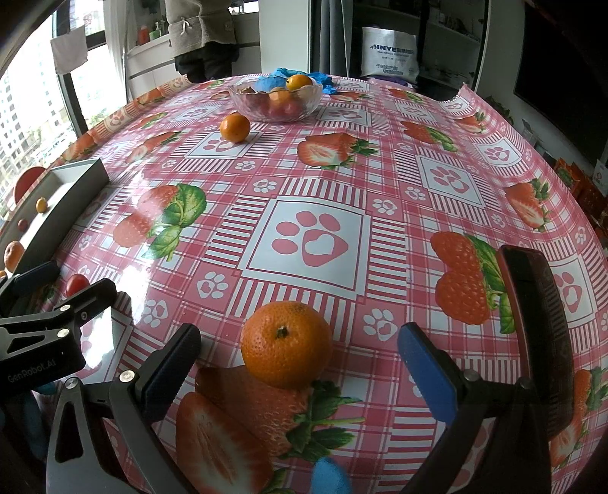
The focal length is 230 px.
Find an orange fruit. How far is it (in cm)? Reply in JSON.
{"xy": [285, 338], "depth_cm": 8.4}
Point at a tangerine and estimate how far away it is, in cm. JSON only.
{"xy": [296, 81], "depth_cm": 25.7}
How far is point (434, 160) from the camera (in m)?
0.22
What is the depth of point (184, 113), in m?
0.33
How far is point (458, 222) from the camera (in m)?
0.16
